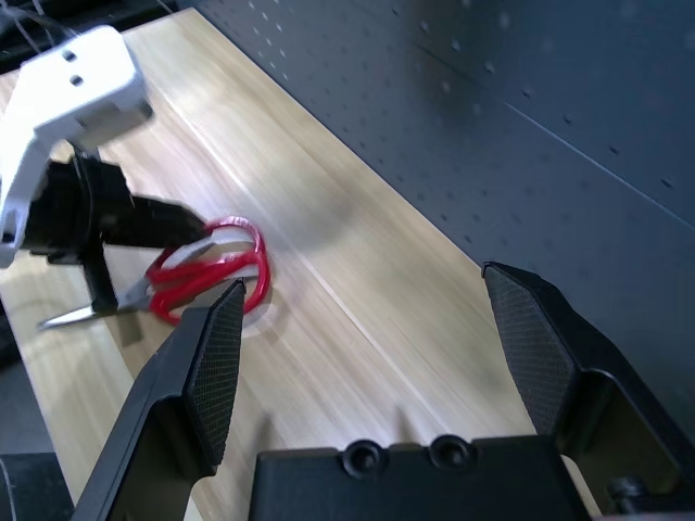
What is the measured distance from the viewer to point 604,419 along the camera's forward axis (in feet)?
0.259

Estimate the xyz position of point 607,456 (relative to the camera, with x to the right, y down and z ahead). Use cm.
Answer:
(4.9, 3.6, 7.8)

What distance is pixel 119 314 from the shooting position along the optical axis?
29.7 centimetres

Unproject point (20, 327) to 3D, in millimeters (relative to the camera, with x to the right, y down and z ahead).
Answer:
(-217, 45, 286)

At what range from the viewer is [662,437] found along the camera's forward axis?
65 millimetres

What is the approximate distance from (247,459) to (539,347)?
0.208 metres

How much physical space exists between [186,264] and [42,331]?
102mm

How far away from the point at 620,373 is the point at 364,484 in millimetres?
51

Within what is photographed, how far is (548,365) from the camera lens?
0.292 feet

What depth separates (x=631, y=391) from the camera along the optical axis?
0.240ft

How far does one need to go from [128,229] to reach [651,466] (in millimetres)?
267

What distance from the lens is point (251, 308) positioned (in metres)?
0.296

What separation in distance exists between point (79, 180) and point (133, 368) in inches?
4.86

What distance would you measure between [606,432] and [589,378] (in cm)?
1.1

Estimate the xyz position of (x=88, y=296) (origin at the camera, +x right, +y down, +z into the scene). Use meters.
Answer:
(-0.179, 0.026, 0.301)

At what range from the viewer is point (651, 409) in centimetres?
7.0

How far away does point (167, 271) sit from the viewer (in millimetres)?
304

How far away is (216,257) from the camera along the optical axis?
31.9cm
